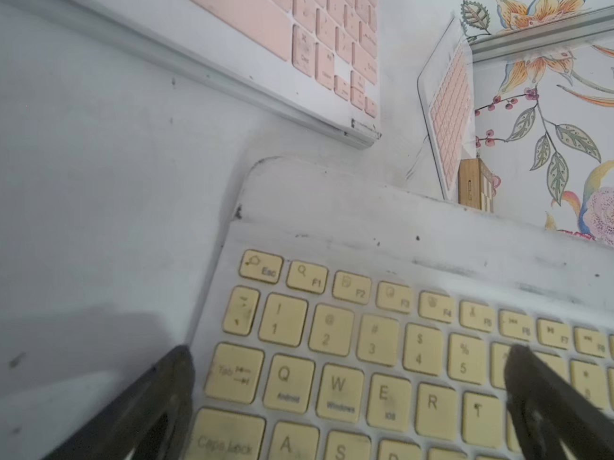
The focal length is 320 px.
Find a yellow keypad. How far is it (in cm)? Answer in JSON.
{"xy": [262, 265], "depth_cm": 10.7}
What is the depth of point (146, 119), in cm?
9.5
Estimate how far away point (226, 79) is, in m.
0.11
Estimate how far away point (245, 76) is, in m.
0.12
